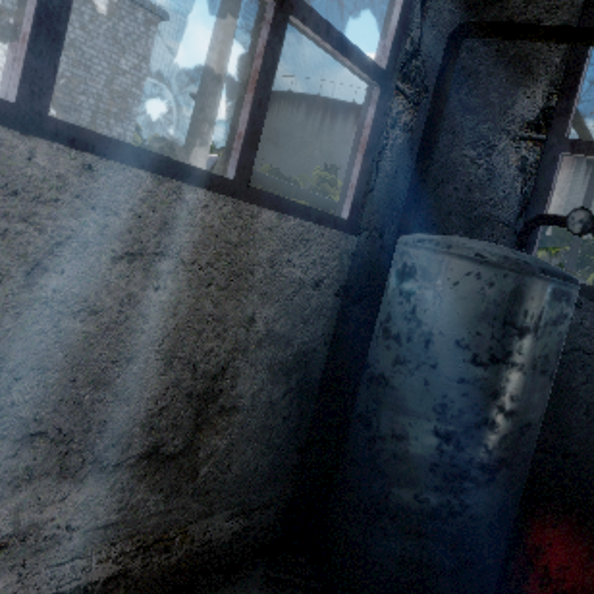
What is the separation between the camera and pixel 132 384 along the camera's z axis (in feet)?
11.7

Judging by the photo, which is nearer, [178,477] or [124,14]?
[178,477]

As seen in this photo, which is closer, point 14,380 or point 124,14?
point 14,380

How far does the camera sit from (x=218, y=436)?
4.27 m

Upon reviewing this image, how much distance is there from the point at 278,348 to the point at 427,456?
1.31m

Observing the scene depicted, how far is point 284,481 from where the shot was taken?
506 centimetres

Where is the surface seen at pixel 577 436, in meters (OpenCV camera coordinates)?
(2.34, 1.16, 4.78)

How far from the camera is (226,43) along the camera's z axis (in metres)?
10.7

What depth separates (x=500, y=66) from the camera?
17.7 ft

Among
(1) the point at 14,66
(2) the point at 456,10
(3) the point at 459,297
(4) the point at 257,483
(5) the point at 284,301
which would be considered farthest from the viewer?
(2) the point at 456,10

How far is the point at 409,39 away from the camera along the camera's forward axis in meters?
4.87

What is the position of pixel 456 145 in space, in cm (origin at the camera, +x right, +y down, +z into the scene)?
(150, -141, 560)

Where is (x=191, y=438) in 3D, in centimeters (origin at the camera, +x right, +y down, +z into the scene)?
(-63, 90, 407)

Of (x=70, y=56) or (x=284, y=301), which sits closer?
(x=284, y=301)

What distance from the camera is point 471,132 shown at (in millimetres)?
5519

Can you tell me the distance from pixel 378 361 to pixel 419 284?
2.17 ft

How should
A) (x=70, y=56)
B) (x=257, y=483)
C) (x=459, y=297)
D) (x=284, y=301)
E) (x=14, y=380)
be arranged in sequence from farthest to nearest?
(x=70, y=56), (x=257, y=483), (x=284, y=301), (x=459, y=297), (x=14, y=380)

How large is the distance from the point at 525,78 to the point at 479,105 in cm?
47

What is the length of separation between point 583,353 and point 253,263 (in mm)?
2814

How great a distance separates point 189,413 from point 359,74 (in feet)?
8.95

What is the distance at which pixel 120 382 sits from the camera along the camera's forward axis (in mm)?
3509

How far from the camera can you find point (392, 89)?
4897 millimetres

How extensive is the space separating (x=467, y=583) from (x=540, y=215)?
2829 millimetres
